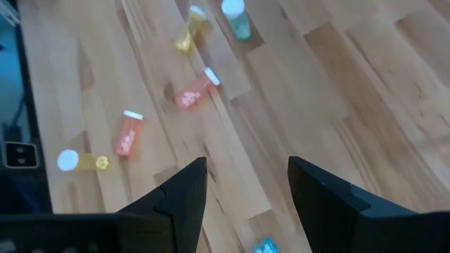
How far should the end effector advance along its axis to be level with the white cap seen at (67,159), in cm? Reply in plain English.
Counting only the direction the gripper points, the white cap seen at (67,159) is ahead of the jaw tips by 15.7cm.
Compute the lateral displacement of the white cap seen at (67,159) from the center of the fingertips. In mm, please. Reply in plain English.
Compared with the fingertips, the white cap seen at (67,159) sits off to the side by 217mm left.
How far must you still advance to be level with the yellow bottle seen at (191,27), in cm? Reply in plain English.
The yellow bottle seen at (191,27) lies ahead of the gripper tips, along the gripper axis, by 26.7cm.
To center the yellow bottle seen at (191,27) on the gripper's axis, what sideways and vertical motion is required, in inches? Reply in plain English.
In the gripper frame, pointing the fingers straight at the yellow bottle seen at (191,27) calls for a shift of 2.7in left and 2.9in up.
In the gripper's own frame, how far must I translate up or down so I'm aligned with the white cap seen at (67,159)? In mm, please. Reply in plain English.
The up/down move of the end effector in its own frame that lines it up with the white cap seen at (67,159) is 84mm down.
